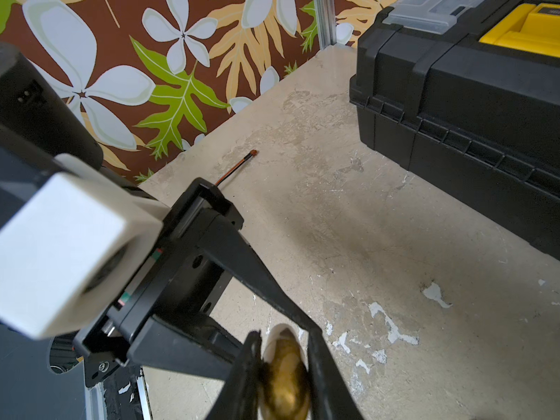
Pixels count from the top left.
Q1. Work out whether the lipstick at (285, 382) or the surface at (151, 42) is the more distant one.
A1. the surface at (151, 42)

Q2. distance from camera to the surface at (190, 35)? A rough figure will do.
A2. approx. 20 inches

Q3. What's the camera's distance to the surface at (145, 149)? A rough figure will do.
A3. approx. 23 inches

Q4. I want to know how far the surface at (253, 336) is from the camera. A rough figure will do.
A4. approx. 3 inches

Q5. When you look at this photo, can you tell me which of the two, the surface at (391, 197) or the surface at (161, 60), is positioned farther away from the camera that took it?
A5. the surface at (161, 60)

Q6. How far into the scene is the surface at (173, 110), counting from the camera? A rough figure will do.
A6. approx. 23 inches

